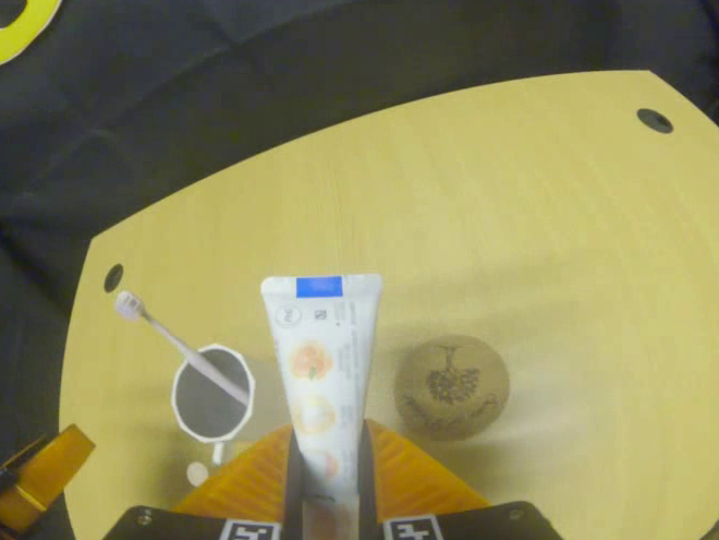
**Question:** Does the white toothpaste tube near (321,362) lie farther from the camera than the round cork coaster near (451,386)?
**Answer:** nope

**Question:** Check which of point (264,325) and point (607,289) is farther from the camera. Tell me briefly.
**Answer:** Point (264,325).

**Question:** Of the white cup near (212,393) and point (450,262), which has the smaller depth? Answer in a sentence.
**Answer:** It looks like the white cup near (212,393) is nearer.

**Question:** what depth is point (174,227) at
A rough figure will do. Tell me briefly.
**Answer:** Looks like 47 cm.

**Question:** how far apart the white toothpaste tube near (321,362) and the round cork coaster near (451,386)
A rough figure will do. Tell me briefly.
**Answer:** About 16 cm, straight-line.

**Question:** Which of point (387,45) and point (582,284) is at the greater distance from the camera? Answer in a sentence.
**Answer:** Point (387,45) is further away.

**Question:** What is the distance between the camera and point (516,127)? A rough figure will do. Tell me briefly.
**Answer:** 37 cm from the camera.

